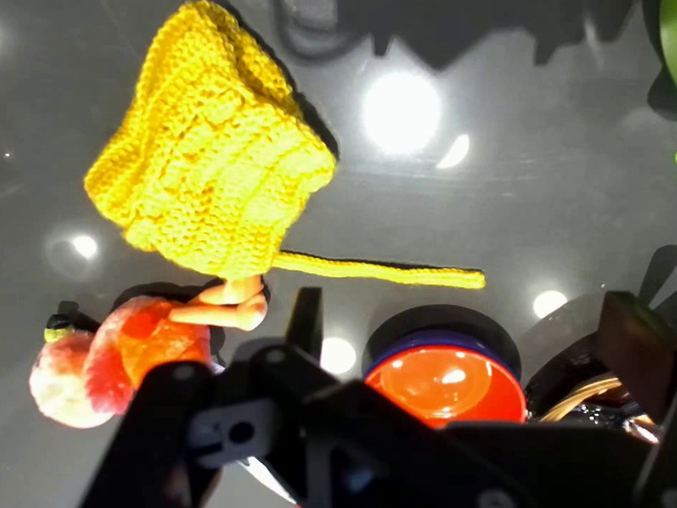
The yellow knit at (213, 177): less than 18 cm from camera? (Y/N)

N.

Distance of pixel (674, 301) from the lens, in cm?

40.5 cm.

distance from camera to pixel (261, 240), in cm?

39.8 cm from the camera.

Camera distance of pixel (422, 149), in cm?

38.2 cm.

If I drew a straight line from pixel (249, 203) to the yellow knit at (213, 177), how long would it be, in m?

Looks like 0.032 m.

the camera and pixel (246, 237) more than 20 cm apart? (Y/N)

Y.

